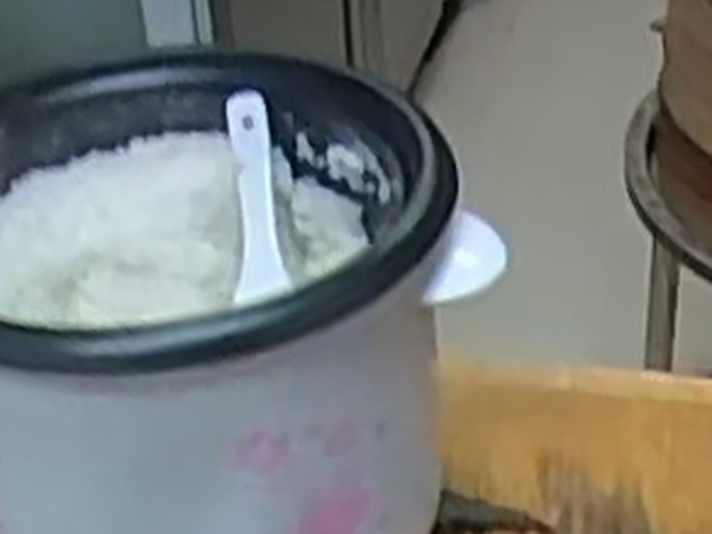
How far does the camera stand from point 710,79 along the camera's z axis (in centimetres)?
145.2

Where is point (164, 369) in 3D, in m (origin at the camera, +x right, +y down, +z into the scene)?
(-0.085, 0.045, 0.725)

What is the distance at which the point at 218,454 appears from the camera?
2.458 ft

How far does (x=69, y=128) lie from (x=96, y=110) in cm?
1.8

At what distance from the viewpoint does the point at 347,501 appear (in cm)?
77.2

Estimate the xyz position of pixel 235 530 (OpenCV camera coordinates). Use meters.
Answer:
(-0.057, 0.124, 0.769)

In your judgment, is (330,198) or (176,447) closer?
(176,447)

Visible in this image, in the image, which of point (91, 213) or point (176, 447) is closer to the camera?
point (176, 447)

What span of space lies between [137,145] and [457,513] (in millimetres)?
267

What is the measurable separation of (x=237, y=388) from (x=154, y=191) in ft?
0.637

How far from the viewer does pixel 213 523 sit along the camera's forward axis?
76.6 cm

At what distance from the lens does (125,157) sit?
35.50 inches

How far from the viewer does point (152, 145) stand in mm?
903

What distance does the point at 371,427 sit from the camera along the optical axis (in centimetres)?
75.8

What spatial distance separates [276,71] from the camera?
90.7cm

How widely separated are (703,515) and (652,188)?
30.07 inches

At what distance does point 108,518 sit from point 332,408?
120 mm

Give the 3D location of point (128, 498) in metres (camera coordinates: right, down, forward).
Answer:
(-0.106, 0.108, 0.761)

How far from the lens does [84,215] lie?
86.9cm

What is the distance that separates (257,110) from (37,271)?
0.495 feet

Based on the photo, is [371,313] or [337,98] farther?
[337,98]
